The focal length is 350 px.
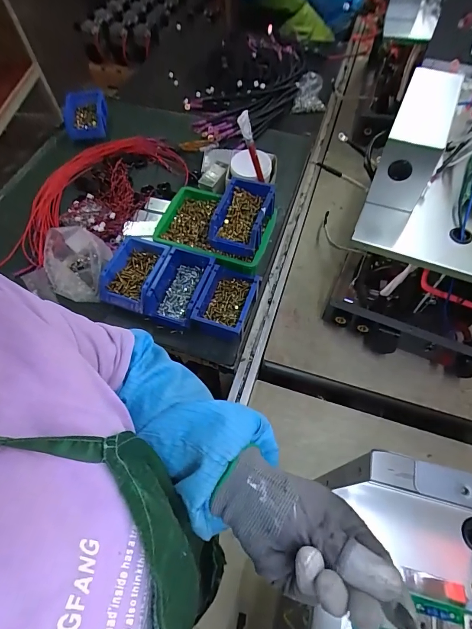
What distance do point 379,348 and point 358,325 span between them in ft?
0.217

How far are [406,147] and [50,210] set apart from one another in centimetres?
84.0

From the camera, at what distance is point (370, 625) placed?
0.203 meters

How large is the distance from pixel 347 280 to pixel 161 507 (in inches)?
27.76

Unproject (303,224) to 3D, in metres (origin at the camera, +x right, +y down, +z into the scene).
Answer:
(0.180, -0.240, 0.922)

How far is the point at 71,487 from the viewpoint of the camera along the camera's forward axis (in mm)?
200

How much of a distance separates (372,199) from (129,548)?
0.533 meters

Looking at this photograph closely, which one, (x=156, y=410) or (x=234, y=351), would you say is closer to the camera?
(x=156, y=410)

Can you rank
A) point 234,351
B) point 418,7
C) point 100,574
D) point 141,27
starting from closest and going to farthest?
point 100,574, point 234,351, point 418,7, point 141,27

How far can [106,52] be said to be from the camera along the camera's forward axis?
2.110m

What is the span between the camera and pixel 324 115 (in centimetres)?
113.4

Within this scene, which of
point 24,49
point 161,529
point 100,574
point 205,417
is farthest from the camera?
point 24,49

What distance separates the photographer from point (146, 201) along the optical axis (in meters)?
0.872

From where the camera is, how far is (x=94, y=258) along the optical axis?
75.3 cm

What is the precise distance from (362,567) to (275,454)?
12.5cm

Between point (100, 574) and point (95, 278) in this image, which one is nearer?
point (100, 574)

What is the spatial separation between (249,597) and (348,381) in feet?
1.309

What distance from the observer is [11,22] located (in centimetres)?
153.1

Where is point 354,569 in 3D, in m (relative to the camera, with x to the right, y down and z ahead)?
(0.077, 0.165, 0.224)

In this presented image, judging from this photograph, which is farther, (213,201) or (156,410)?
(213,201)

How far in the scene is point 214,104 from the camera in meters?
1.105

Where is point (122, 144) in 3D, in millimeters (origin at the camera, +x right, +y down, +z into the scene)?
(-315, -474, 960)

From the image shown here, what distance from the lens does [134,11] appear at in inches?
85.83
